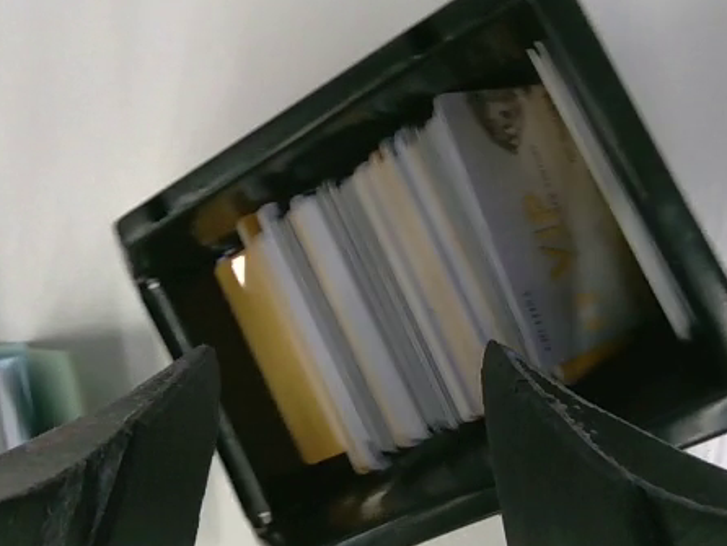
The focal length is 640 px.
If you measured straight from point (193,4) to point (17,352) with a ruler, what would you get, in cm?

approx. 18.4 centimeters

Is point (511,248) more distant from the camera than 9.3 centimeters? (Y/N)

Y

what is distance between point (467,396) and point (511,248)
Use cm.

approx. 4.6 centimeters

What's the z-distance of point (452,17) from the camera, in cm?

approx. 15.7 centimeters

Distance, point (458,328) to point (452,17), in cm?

approx. 8.6 centimeters

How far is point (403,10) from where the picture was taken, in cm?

approx. 23.2 centimeters

